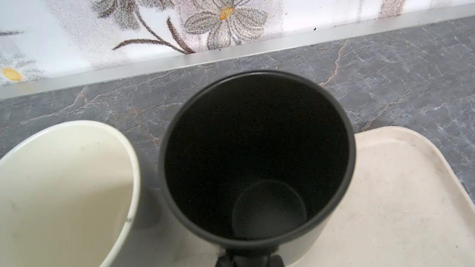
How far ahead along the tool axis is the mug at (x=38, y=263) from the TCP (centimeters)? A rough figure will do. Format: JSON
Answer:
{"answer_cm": 2}
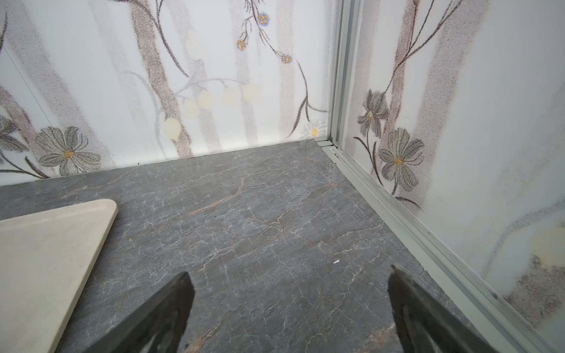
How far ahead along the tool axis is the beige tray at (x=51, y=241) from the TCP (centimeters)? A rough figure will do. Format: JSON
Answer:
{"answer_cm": 13}
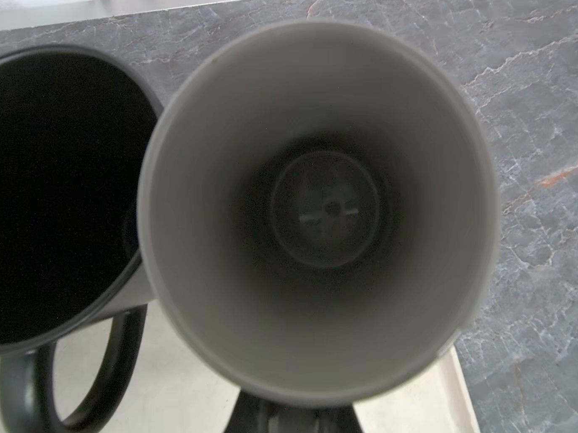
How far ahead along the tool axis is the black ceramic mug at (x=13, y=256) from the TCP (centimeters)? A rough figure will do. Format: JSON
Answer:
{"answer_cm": 2}
